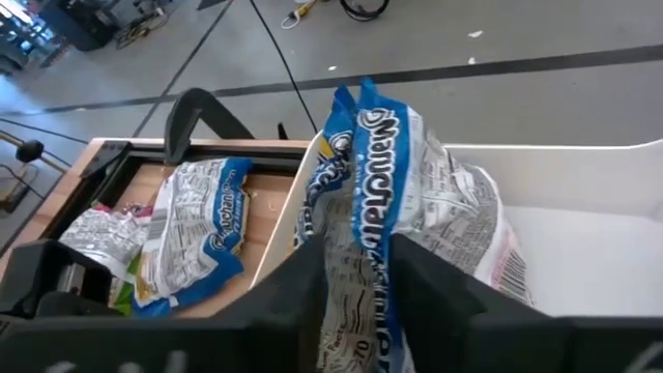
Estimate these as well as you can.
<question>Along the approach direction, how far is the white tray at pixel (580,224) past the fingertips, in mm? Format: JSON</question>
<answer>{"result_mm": 73}</answer>
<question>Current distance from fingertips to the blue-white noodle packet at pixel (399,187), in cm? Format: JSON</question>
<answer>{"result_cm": 2.3}</answer>
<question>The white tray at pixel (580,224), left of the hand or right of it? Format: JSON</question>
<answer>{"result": "right"}</answer>
